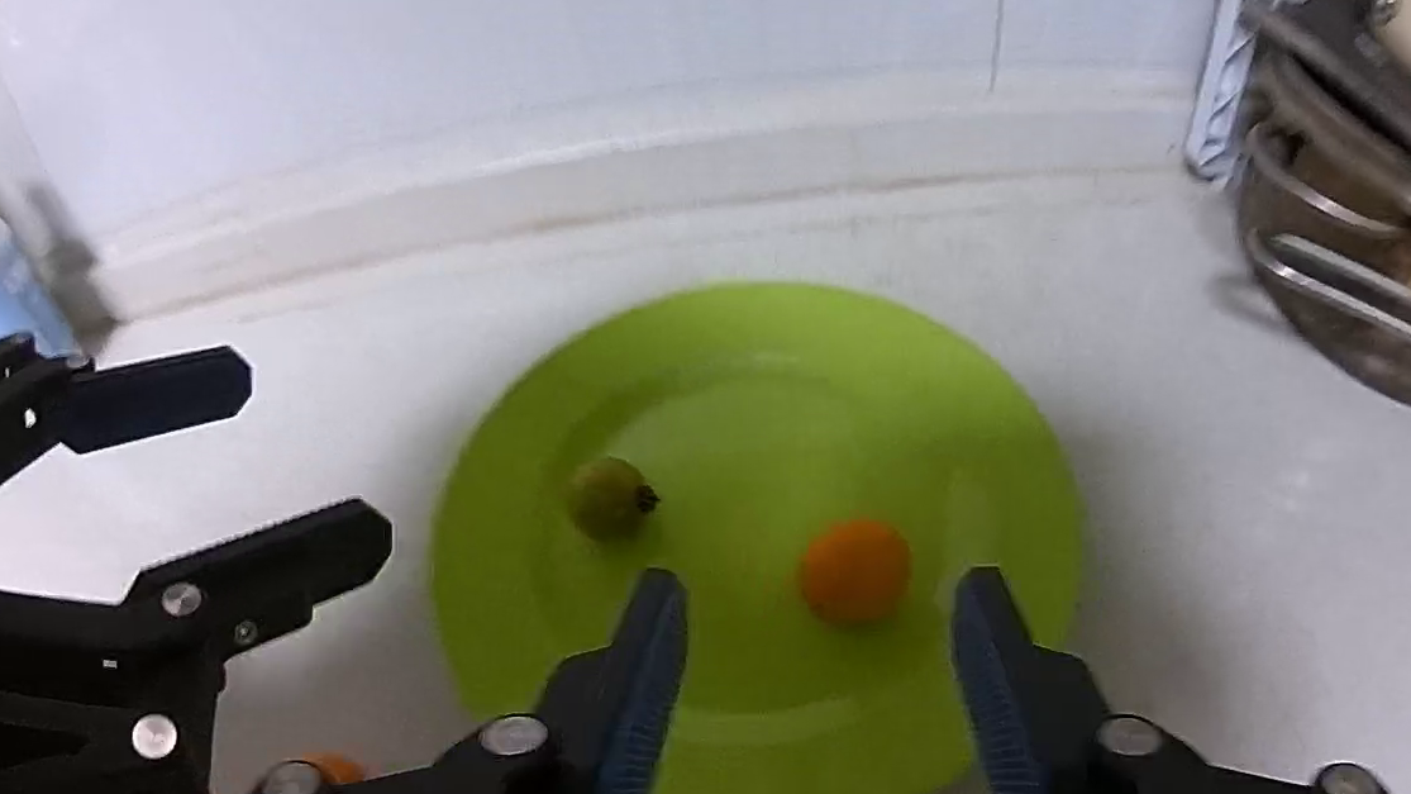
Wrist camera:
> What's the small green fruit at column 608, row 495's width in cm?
2.8
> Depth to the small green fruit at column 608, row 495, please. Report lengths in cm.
24.8
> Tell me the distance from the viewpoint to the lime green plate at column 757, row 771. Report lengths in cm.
19.8
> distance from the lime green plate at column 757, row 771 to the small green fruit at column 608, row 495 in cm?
10.1
